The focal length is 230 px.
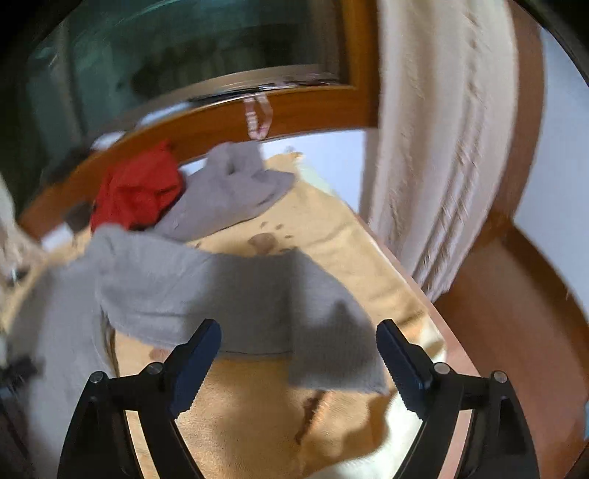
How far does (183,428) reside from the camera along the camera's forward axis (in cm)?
14.2

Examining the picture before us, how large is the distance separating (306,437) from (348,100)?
559 mm

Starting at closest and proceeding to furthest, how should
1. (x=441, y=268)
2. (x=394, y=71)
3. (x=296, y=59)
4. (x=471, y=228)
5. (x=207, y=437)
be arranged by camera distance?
(x=207, y=437) → (x=394, y=71) → (x=296, y=59) → (x=471, y=228) → (x=441, y=268)

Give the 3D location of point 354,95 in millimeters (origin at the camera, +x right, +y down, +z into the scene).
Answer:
(125, -349, 400)

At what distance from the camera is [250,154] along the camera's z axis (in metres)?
0.320

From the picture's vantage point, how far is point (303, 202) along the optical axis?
0.341m

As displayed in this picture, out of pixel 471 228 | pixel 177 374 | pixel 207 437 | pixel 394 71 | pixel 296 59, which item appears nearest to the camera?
pixel 177 374

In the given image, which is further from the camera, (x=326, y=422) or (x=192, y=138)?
(x=192, y=138)

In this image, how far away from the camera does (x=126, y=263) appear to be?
0.232 meters

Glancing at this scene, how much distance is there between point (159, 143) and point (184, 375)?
18.27 inches

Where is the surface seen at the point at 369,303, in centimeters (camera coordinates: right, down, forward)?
(7.3, 5.0, 21.9)

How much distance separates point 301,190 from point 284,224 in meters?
0.082

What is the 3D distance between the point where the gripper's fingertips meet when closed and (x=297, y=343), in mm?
59

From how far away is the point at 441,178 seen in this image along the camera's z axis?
1.411 feet

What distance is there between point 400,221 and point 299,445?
1.990ft

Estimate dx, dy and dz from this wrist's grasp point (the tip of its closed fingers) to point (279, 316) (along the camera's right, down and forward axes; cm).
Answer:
(-1.9, 2.2, 8.0)

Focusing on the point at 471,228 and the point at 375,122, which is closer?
the point at 375,122

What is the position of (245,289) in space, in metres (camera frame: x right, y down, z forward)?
(-0.054, 0.036, 0.228)

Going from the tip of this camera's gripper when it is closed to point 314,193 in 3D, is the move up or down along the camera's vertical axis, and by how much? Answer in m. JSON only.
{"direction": "up", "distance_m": 0.132}

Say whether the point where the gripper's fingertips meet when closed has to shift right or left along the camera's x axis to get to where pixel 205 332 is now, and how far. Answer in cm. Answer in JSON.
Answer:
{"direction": "left", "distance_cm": 4.2}

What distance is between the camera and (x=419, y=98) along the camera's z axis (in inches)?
13.44

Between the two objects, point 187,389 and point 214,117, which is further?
point 214,117

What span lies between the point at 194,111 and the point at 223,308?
0.378 meters

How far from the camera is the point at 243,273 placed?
24.0 cm

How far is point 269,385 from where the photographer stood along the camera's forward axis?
168mm

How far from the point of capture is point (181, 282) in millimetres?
232

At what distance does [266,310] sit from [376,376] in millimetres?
117
